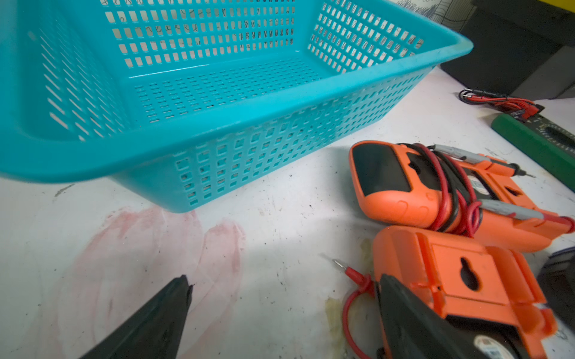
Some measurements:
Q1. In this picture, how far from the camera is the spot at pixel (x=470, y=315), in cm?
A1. Approx. 10.3 cm

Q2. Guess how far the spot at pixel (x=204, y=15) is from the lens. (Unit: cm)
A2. Approx. 24.6 cm

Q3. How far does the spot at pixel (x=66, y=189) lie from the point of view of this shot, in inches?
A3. Approx. 6.3 in

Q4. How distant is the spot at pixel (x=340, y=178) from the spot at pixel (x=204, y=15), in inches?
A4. Approx. 9.6 in

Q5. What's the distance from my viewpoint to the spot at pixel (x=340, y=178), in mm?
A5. Approx. 210 mm

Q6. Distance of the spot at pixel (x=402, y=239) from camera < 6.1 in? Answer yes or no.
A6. Yes

